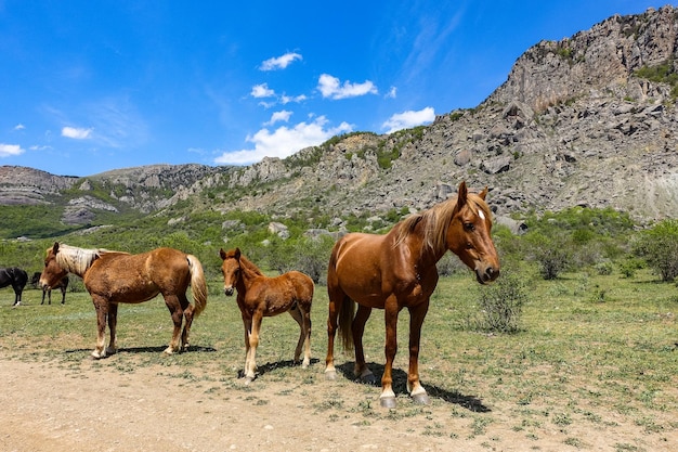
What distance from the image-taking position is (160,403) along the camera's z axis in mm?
6273

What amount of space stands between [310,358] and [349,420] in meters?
3.34

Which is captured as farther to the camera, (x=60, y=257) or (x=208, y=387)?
(x=60, y=257)

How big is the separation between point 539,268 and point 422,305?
29.4 meters

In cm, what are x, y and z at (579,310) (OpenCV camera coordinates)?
(952, 334, 1572)

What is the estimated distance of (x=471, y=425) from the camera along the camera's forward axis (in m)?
5.28

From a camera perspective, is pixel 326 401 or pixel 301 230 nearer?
pixel 326 401

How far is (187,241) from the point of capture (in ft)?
155

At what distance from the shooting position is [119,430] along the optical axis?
5.25 m

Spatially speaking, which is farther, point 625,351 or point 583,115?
point 583,115

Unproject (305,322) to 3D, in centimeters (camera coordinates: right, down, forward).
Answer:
(-71, 208, 859)

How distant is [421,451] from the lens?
455 cm

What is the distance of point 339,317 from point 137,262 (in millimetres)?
5515

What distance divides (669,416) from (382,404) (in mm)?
3990

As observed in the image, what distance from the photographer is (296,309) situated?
28.5 feet

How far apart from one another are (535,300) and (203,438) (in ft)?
60.2

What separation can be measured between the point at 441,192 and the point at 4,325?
6304cm

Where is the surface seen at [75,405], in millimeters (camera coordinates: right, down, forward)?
(-4095, 2791, 6176)

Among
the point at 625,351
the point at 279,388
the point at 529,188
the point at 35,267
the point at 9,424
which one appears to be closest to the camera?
the point at 9,424

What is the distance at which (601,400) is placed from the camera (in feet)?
20.4

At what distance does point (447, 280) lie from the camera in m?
31.3

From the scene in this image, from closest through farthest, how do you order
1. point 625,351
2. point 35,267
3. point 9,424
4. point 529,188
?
1. point 9,424
2. point 625,351
3. point 35,267
4. point 529,188

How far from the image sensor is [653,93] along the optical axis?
76938 millimetres
